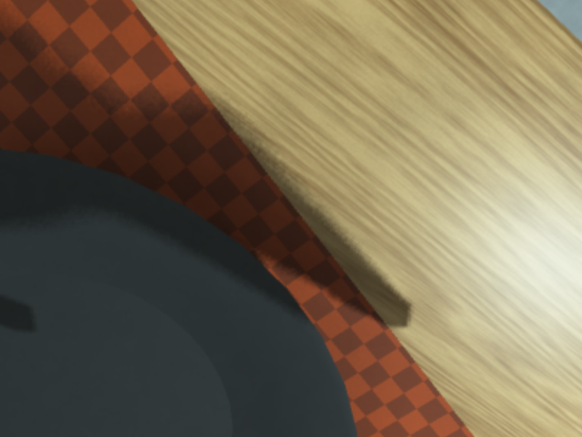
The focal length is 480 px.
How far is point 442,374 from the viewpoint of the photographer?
0.530 ft

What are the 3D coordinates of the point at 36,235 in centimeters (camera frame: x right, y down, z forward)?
(-7.4, 0.5, 14.3)

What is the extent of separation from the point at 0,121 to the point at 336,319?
118 millimetres

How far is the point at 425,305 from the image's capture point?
6.09 inches

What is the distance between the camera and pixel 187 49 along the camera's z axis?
0.448ft

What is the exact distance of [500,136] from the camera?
13.8cm

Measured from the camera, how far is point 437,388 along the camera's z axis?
0.163 metres

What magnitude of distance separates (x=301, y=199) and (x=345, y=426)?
0.069m

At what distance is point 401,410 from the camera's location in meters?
0.166

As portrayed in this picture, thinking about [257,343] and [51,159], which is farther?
[257,343]

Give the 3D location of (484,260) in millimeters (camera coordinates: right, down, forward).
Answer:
(62, 13, 149)

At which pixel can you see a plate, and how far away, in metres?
(126, 348), 0.160 metres

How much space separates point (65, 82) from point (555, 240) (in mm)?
154

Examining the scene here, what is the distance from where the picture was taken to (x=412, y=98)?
0.137 m

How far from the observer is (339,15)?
0.132 m

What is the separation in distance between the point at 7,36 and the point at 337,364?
0.458 ft
